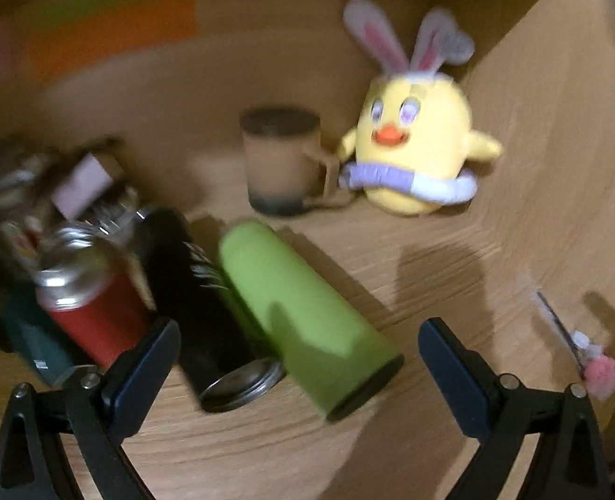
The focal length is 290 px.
Query: Pixel (542, 221) or pixel (195, 260), which one's closer?
Result: pixel (195, 260)
Query: Say whether pixel (323, 242) sits closer to the lens than pixel (213, 348) does. (Y/N)
Result: N
Query: Is the camera more than 200 millimetres away from pixel (390, 125)? (Y/N)
Result: Y
Query: What's the range from the camera to pixel (493, 32)?
Result: about 212 millimetres
Query: Guess how far pixel (164, 83) is from the lens.
Result: about 259 millimetres
Query: Any idea how far pixel (493, 32) is from pixel (213, 348)?
Result: about 425 millimetres
